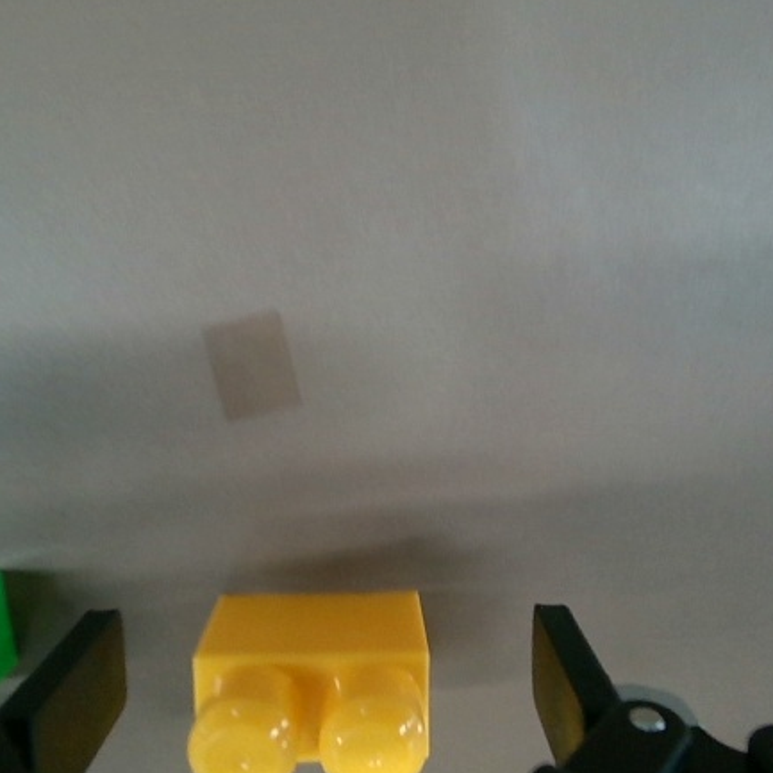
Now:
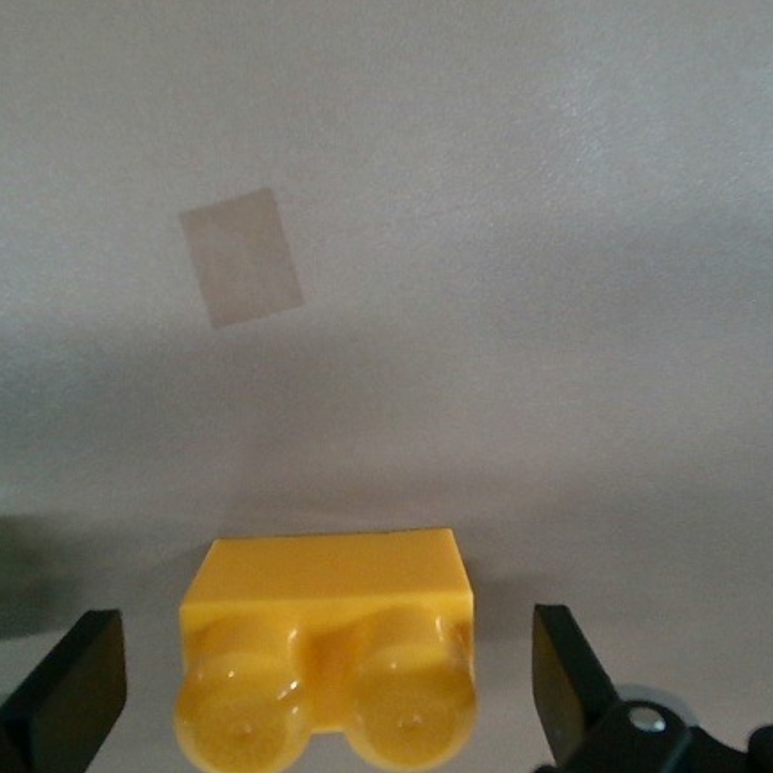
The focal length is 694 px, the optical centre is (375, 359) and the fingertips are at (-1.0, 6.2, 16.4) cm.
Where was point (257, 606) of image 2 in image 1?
[255, 658]
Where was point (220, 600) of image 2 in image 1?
[225, 653]
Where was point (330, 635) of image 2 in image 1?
[314, 680]
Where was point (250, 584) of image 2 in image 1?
[250, 639]
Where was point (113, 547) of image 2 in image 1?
[136, 595]
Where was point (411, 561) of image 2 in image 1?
[381, 623]
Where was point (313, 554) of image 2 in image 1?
[301, 612]
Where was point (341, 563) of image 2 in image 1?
[324, 622]
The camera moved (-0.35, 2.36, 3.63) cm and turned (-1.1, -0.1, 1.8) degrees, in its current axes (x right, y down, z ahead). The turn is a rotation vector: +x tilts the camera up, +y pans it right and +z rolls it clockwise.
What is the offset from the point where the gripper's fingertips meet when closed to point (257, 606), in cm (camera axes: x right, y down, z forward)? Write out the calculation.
Match in image 1: (255, 658)
Lens distortion: small
With the camera's turn undone = (255, 658) rotated by (1.1, 0.1, -1.8) degrees = (266, 646)
Disparity in y = 646 - 606 = 40 px
Pixels from centre = 646 - 359 = 287 px
Depth = (focal length * move down - pixels from centre * move ahead) / disparity = (694 * 2.36 - 287 * 3.63) / 40 = (1637.84 - 1041.81) / 40 = 596.03 / 40 = 14.9 cm
Right of the camera = (x - centre x) * depth / focal length = (257 - 375) * 14.9 / 694 = -2.5 cm
Down from the camera = (y - centre y) * depth / focal length = (606 - 359) * 14.9 / 694 = 5.3 cm
Offset = (right, down, depth) - fingertips = (-2.5, 5.3, 14.9) - (-1.0, 6.2, 16.4) = (-1.5, -0.9, -1.5) cm
Between the fingers? maybe
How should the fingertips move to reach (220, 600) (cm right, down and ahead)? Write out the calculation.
Match in image 1: (225, 653)
Lens distortion: small
With the camera's turn undone = (225, 653) rotated by (1.1, 0.1, -1.8) degrees = (236, 642)
Disparity in y = 642 - 600 = 42 px
Pixels from centre = 642 - 359 = 283 px
Depth = (focal length * move down - pixels from centre * move ahead) / disparity = (694 * 2.36 - 283 * 3.63) / 42 = (1637.84 - 1027.29) / 42 = 610.55 / 42 = 14.5 cm
Right of the camera = (x - centre x) * depth / focal length = (220 - 375) * 14.5 / 694 = -3.2 cm
Down from the camera = (y - centre y) * depth / focal length = (600 - 359) * 14.5 / 694 = 5.0 cm
Offset = (right, down, depth) - fingertips = (-3.2, 5.0, 14.5) - (-1.0, 6.2, 16.4) = (-2.2, -1.2, -1.9) cm
Between the fingers? maybe
